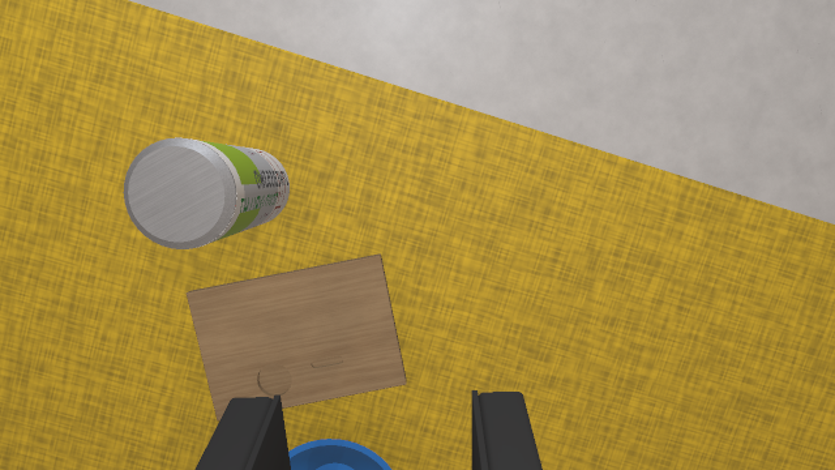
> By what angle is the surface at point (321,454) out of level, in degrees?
41 degrees
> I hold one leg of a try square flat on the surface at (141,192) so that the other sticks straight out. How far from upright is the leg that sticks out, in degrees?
0 degrees
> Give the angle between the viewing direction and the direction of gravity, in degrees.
6 degrees
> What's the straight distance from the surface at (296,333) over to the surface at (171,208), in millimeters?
161 mm
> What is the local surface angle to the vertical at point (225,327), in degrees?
90 degrees
